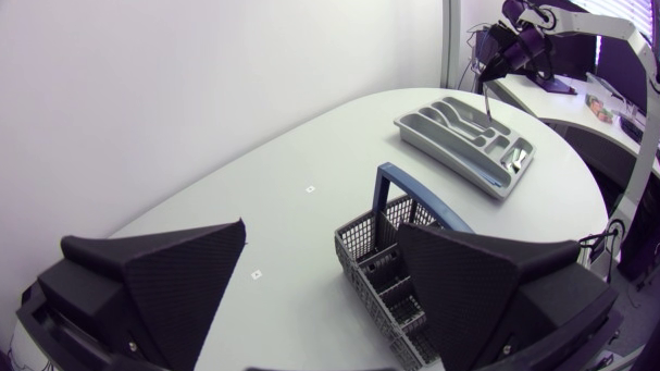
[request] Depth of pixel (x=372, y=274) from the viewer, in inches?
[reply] 12.7
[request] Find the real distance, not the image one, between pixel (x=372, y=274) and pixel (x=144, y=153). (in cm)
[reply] 60.7
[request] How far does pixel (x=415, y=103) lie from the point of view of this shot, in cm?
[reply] 82.0
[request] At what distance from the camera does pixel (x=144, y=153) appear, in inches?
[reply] 20.0
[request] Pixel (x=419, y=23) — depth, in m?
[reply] 0.952
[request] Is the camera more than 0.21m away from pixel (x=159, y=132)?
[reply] yes
